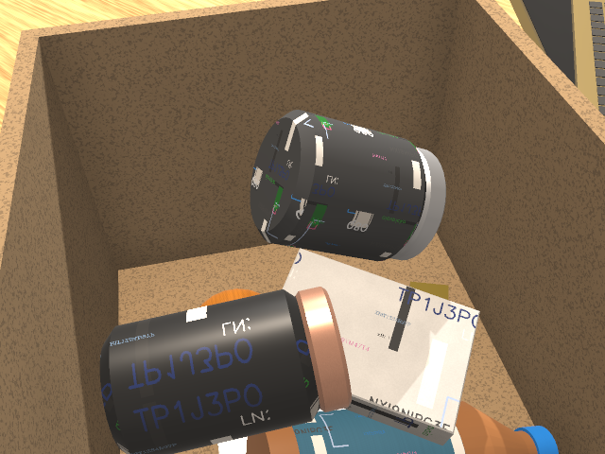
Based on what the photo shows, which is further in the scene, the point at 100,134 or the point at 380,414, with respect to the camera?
the point at 100,134

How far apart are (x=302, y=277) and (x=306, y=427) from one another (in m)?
0.083

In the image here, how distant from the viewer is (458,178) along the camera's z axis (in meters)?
0.506

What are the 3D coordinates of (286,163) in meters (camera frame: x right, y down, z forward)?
(-0.009, -0.035, 0.364)

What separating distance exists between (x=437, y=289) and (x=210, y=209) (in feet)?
0.633

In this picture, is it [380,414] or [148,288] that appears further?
[148,288]

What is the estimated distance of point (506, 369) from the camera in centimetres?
47.8

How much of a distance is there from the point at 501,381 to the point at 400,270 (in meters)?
0.125

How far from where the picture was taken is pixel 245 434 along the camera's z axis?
29.9 centimetres

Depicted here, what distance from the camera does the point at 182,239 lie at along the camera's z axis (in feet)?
1.811

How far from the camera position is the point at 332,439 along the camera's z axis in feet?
1.121

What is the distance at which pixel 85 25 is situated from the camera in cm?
41.8

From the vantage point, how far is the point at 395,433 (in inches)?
13.85

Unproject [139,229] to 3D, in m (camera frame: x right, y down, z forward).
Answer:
(-0.132, 0.002, 0.534)

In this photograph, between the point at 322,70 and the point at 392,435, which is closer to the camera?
the point at 392,435

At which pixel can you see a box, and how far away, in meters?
[395, 345], 0.359 meters

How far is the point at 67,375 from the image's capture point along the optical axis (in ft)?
1.126

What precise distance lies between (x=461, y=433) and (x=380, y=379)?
0.190ft
